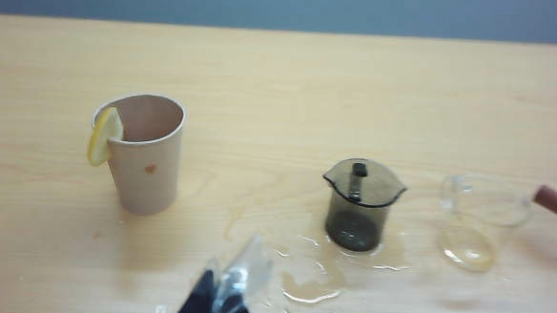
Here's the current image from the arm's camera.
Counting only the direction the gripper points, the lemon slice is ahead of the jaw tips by 0.216 m.
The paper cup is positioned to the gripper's left.
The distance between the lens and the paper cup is 0.358 m.
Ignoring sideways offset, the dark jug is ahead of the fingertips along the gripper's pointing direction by 0.204 m.
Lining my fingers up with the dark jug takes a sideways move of 0.089 m right.
